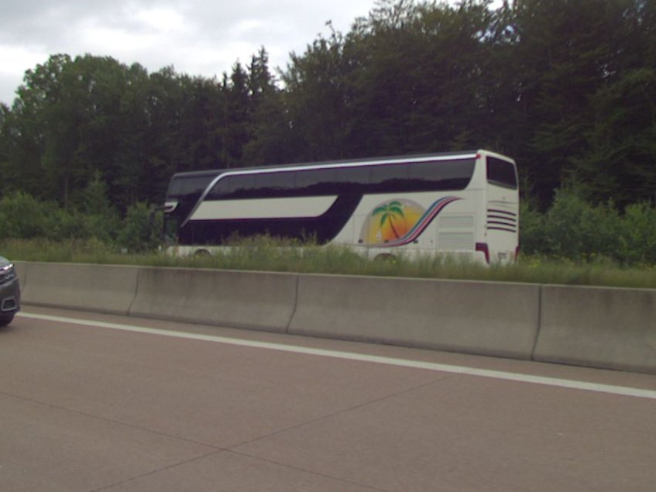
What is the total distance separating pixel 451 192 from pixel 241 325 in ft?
41.1

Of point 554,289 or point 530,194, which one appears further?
point 530,194

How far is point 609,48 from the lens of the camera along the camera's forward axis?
6375 centimetres

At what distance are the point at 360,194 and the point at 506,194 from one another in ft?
15.6

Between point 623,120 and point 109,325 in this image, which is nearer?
point 109,325

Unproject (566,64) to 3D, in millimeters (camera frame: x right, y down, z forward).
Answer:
(19497, -14507, 64115)

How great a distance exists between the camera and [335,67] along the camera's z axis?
78.8 m

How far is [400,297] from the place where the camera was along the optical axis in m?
9.75

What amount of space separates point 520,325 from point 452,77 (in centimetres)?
6613

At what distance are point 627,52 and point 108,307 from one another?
60432 millimetres

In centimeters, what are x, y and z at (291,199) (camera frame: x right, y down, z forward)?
(-125, -152, 2591)

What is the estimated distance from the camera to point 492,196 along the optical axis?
21.6 meters

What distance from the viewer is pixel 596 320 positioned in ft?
27.3

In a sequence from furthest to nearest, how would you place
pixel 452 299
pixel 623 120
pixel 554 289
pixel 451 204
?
pixel 623 120, pixel 451 204, pixel 452 299, pixel 554 289

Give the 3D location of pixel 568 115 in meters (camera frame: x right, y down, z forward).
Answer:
(20.46, -10.91, 66.96)

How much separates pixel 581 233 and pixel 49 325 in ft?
50.0

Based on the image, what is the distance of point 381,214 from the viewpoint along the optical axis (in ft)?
77.7

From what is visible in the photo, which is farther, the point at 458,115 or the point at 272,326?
the point at 458,115

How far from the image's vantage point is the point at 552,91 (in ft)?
218

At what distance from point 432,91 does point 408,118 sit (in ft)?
10.9

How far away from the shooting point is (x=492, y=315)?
9.04m

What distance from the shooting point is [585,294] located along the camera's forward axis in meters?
8.39

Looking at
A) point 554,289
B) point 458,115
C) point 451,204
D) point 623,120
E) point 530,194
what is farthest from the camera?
point 458,115
